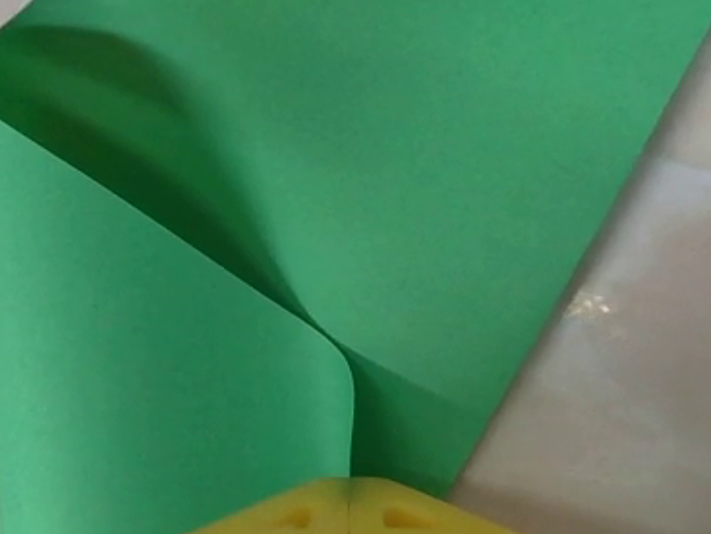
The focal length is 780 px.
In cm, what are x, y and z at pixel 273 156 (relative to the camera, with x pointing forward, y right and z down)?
(10.6, -1.1, -1.5)

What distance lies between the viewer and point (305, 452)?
0.103 metres

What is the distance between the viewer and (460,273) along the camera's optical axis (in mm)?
94

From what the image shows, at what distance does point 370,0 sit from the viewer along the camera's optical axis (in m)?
0.100

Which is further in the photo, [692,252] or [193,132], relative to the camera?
[193,132]

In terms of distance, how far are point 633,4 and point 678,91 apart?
0.037 ft

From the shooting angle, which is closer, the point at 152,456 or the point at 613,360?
the point at 613,360

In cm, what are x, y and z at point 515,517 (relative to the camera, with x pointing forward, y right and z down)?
(9.1, 1.8, 2.9)

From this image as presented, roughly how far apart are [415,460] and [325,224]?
0.032 meters

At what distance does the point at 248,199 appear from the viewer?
0.353ft

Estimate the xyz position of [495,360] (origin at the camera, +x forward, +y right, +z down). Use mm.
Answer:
(92, 17, 11)

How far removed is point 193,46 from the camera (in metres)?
0.111

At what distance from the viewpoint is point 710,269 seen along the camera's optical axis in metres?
0.083

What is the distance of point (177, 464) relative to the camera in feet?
0.357

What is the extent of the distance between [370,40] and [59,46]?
0.053 m

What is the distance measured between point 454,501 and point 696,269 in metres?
0.039

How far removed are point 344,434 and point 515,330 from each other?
0.085 feet

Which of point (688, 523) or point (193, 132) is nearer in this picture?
point (688, 523)

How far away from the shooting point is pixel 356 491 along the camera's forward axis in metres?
0.087

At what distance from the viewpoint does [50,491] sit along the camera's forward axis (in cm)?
11.7

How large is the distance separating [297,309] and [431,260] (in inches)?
0.79
